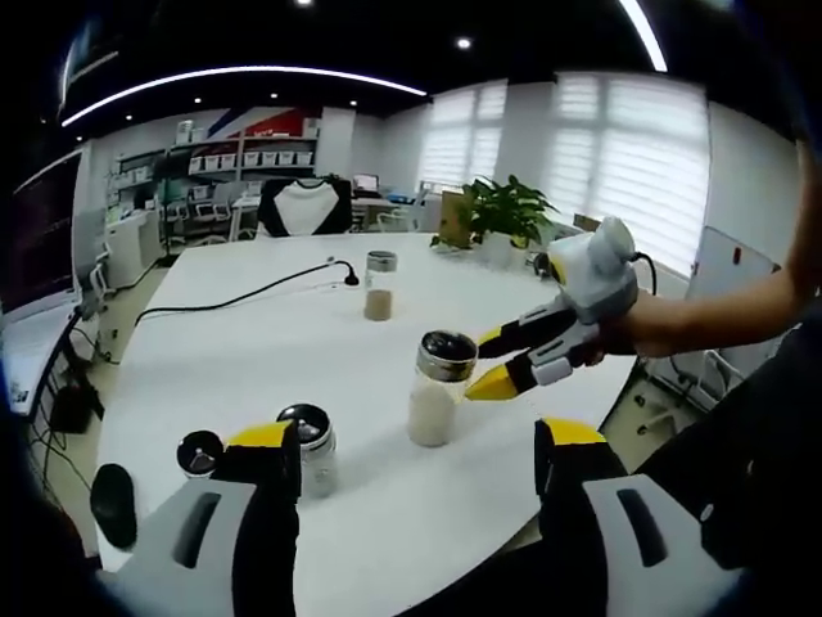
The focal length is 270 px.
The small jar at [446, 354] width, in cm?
4.6
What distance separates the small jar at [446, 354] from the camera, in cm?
22.4
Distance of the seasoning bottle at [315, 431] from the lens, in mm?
167
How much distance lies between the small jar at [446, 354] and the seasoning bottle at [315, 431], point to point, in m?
0.122
